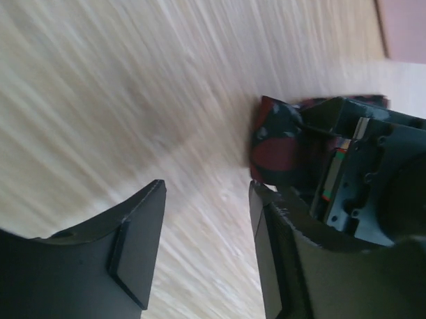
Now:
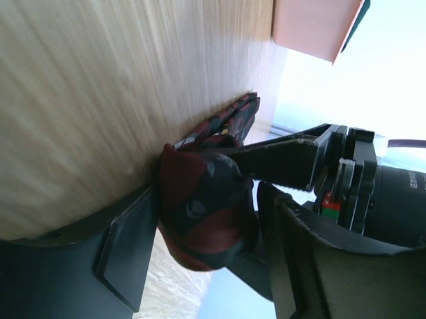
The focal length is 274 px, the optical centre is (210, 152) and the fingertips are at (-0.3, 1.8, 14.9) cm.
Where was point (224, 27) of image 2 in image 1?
[294, 35]
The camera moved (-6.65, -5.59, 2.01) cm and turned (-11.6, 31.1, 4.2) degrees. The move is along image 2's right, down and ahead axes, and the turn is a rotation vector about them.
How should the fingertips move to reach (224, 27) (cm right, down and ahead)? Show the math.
In image 1: (294, 35)
Lens distortion: small
Corrected for the turn = (294, 35) rotated by (11.6, -31.1, -4.2) degrees = (130, -38)
Disparity in x = 130 - 224 = -94 px
Pixels from centre = 130 - 210 = -80 px
Depth = (focal length * move right - pixels from centre * move ahead) / disparity = (274 * (-6.65) - (-80) * 2.01) / (-94) = (-1822.1 - (-160.8)) / (-94) = -1661.3 / (-94) = 17.7 cm
Right of the camera = (x - centre x) * depth / focal length = (224 - 210) * 17.7 / 274 = 0.9 cm
Down from the camera = (y - centre y) * depth / focal length = (27 - 152) * 17.7 / 274 = -8.1 cm
From the fingertips = (right, down, depth) - fingertips = (0.9, -8.1, 17.7) - (-0.3, 1.8, 14.9) = (1.2, -9.9, 2.8) cm
Between the fingers? no
